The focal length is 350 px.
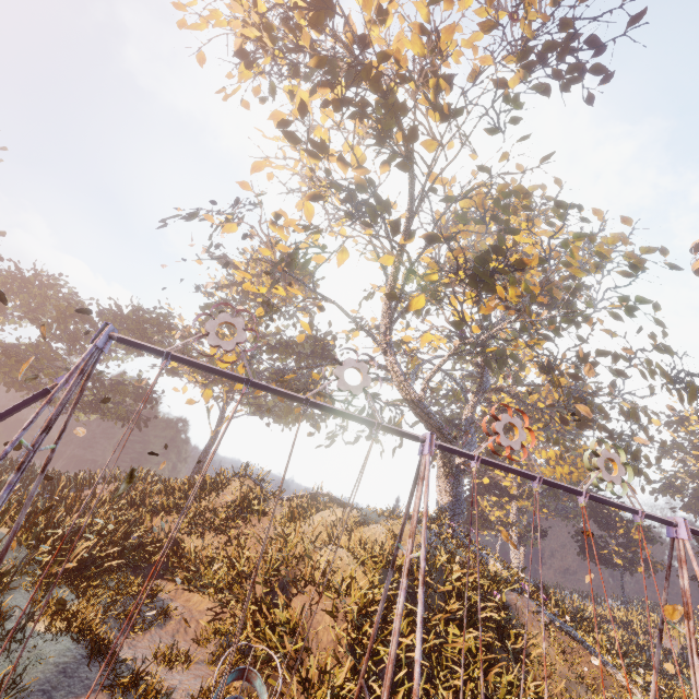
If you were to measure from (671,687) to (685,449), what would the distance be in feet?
166

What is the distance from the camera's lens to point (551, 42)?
1212cm

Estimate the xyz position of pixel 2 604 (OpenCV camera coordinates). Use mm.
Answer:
(-8131, 5980, 8195)

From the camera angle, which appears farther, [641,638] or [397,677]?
[641,638]

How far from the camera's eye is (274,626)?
10570 millimetres

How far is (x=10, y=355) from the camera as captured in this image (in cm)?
3042

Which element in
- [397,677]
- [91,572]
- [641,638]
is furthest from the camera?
[641,638]

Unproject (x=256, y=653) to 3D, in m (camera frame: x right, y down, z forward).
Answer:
(-2.62, 8.54, 9.81)

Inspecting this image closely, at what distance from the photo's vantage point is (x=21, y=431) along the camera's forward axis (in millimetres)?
4680

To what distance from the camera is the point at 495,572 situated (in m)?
16.2

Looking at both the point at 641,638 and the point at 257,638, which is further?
the point at 641,638

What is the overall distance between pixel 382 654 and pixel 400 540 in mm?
5646

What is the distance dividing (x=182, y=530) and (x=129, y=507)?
9.48ft

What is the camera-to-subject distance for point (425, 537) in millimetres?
5602

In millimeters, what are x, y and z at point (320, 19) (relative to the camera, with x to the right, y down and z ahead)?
(-1115, -12732, 13469)

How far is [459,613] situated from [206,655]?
25.2ft

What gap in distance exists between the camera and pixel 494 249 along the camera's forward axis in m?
14.1

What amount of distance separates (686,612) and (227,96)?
73.4 ft

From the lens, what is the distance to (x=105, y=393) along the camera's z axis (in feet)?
110

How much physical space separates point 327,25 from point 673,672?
23290 millimetres

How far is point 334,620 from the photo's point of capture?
10.3 metres

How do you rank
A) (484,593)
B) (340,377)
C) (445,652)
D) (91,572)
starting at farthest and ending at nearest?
1. (484,593)
2. (91,572)
3. (445,652)
4. (340,377)

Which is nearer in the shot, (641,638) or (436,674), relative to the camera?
(436,674)
